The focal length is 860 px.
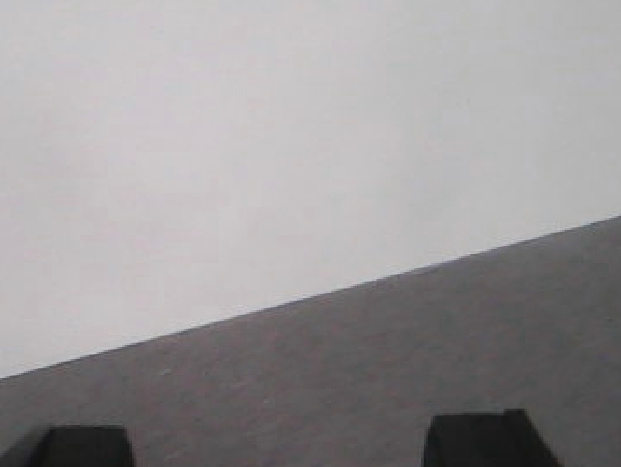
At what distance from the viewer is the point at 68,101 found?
49.6 cm

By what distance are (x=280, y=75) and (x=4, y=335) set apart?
0.246 m

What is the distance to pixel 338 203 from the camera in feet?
1.964

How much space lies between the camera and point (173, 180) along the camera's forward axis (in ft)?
1.787

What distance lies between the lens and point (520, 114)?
61.5 cm

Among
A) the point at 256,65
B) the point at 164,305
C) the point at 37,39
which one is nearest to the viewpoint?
the point at 37,39

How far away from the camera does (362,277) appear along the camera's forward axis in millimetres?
639

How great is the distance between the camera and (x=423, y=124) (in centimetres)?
59.0

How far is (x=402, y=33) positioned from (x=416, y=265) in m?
0.182

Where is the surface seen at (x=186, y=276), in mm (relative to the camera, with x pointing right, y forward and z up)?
(-84, 585, -29)

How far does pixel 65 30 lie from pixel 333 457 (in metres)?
0.286

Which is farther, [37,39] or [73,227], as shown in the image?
[73,227]

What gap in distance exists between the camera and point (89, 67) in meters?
0.491

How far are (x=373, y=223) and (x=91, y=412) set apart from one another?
0.233 metres

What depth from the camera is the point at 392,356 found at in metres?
0.572

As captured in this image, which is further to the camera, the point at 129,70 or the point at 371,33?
the point at 371,33

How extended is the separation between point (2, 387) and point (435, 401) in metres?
0.285

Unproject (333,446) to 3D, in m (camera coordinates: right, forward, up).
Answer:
(0.013, 0.509, -0.127)

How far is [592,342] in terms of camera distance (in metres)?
0.573

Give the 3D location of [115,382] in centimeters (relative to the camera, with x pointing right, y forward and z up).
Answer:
(-13.0, 56.7, -9.9)

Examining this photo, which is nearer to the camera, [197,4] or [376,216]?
[197,4]

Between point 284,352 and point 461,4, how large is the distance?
0.835ft

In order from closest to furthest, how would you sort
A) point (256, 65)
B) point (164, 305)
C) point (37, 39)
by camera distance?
1. point (37, 39)
2. point (256, 65)
3. point (164, 305)
